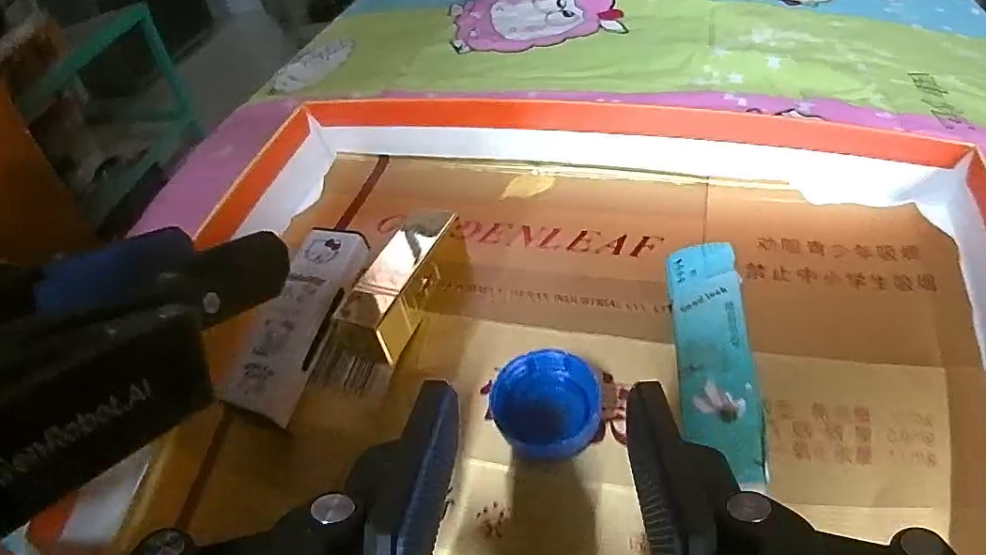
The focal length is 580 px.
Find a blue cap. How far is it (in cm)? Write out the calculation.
Pixel: (544, 398)
Edges: (489, 404), (600, 404)
Span in the image = 600 - 489 = 111 px
Physical span ≈ 3.1 cm
Depth = focal length * physical span / span in the image = 580 * 3.1 / 111 = 16.2 cm
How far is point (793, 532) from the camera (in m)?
0.069
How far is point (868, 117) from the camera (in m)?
0.255
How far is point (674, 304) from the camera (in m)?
0.172
